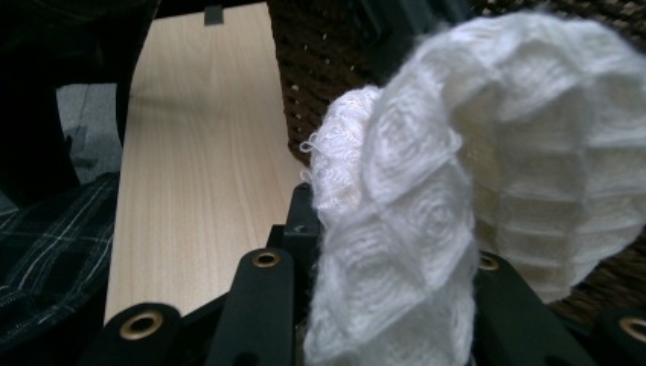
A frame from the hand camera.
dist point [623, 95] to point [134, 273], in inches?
8.4 inches
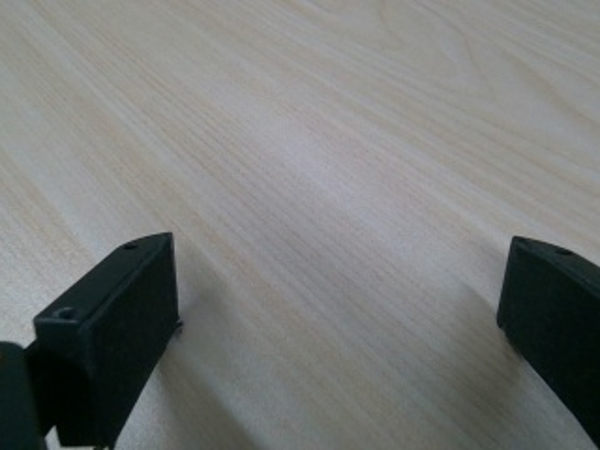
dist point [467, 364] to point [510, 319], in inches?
0.6 inches
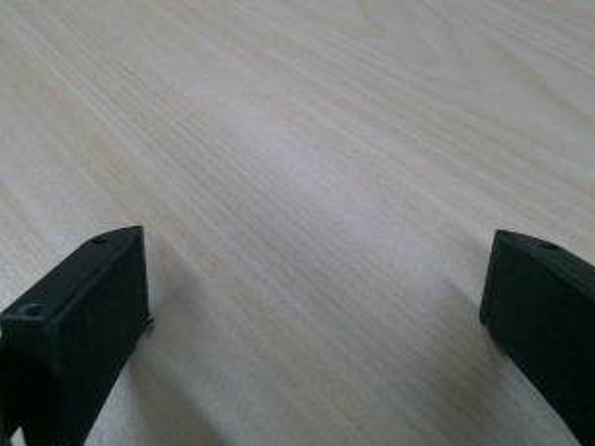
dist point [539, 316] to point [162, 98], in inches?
4.6 inches
